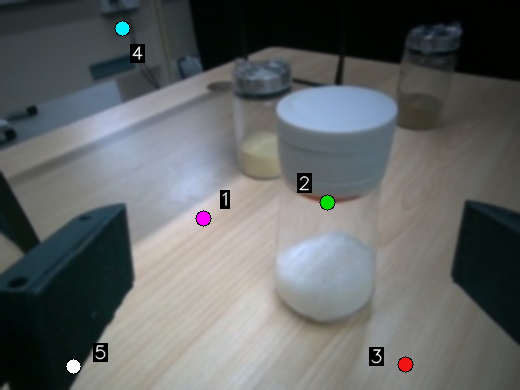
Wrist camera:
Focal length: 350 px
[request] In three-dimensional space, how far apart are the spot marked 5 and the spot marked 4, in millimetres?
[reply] Approx. 1805 millimetres.
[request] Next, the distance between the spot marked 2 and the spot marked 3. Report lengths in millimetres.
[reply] Approx. 125 millimetres.
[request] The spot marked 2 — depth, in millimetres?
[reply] Approx. 208 millimetres.
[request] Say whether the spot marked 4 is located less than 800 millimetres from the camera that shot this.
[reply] No.
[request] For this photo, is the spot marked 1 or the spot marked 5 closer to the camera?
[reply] The spot marked 5.
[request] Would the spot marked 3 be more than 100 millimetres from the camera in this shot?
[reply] Yes.
